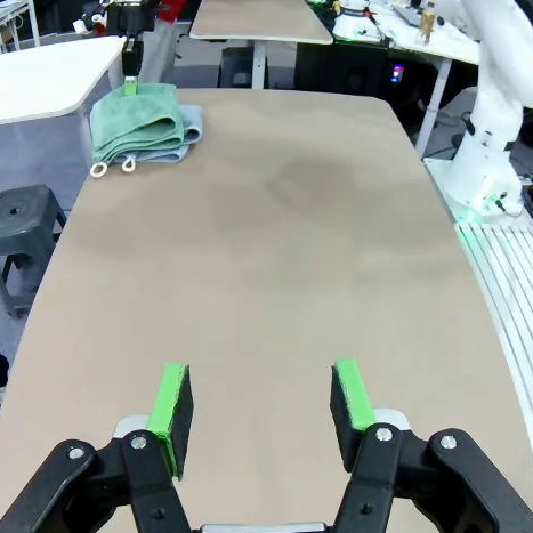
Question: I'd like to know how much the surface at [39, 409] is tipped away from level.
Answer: Roughly 0 degrees.

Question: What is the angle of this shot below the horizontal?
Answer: Roughly 48 degrees.

